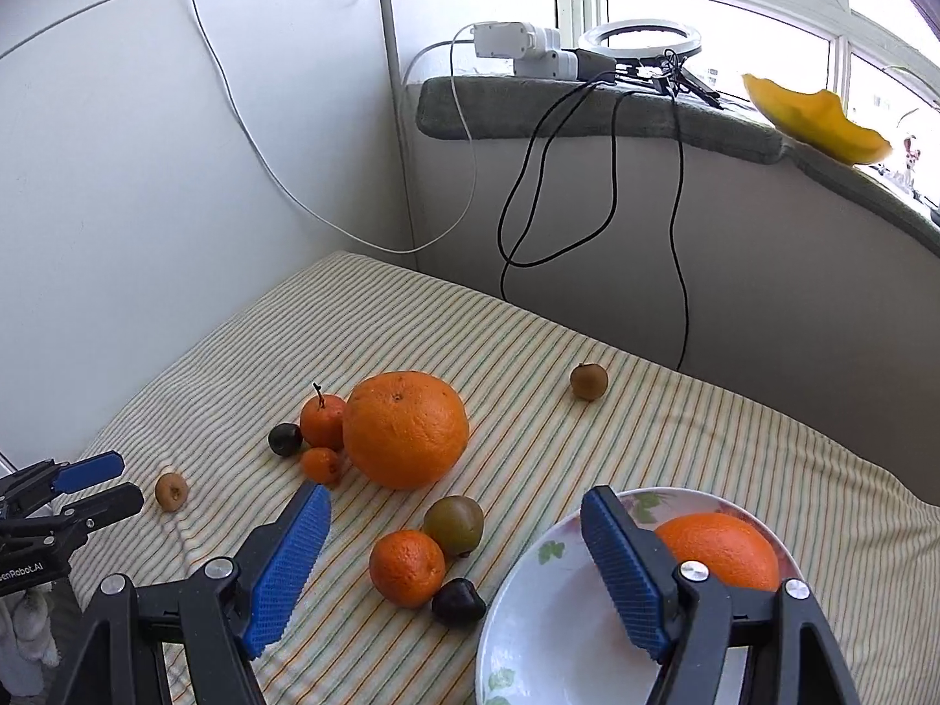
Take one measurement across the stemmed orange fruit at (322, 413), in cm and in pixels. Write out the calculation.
Actual size ≈ 3.6 cm
Opposite edges: (320, 447), (324, 392)
Size in pixels = √((324 - 320)² + (447 - 392)²) = 55 px
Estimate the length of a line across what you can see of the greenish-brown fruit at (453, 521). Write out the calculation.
Actual size ≈ 3.2 cm
Opposite edges: (436, 501), (476, 549)
Size in pixels = √((476 - 436)² + (549 - 501)²) = 62 px
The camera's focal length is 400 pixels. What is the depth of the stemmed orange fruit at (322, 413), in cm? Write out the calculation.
Distance from the camera = focal length · actual size / size in pixels = 400 · 3.6 / 55 = 26.2 cm
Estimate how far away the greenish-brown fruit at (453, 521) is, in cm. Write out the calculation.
Distance from the camera = focal length · actual size / size in pixels = 400 · 3.2 / 62 = 20.6 cm
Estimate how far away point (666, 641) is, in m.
0.05
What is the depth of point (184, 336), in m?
0.35
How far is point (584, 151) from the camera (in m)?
0.33
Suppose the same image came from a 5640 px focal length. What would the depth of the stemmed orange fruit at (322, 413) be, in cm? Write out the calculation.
Distance from the camera = focal length · actual size / size in pixels = 5640 · 3.6 / 55 = 369.2 cm
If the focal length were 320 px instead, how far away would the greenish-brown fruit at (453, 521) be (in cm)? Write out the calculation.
Distance from the camera = focal length · actual size / size in pixels = 320 · 3.2 / 62 = 16.5 cm
